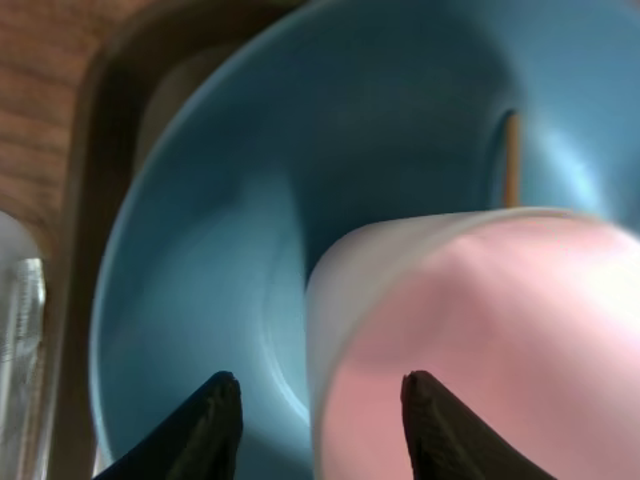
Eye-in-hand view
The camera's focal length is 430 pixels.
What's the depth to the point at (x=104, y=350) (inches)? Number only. 4.0
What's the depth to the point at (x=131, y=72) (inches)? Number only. 5.4
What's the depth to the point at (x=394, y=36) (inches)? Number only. 4.7
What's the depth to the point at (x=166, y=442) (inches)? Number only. 2.5
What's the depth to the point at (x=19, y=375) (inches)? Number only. 5.0
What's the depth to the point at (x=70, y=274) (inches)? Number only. 5.5
